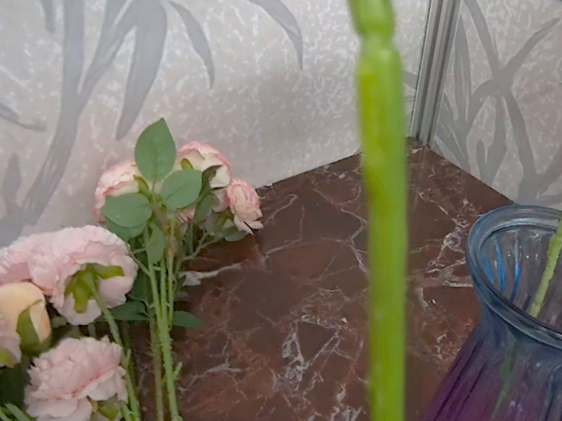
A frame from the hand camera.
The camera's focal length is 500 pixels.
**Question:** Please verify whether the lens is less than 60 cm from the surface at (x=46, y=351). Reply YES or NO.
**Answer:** YES

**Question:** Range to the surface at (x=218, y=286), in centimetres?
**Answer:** Close to 54.3 cm.

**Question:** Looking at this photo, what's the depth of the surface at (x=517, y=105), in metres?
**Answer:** The camera is 0.692 m from the surface at (x=517, y=105).

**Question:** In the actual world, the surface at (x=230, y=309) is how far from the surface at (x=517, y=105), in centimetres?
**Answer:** About 49.2 cm apart.

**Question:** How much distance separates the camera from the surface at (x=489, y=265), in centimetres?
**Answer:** The camera is 25.2 cm from the surface at (x=489, y=265).

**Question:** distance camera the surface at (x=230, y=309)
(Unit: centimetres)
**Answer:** Somewhere near 51.8 cm.

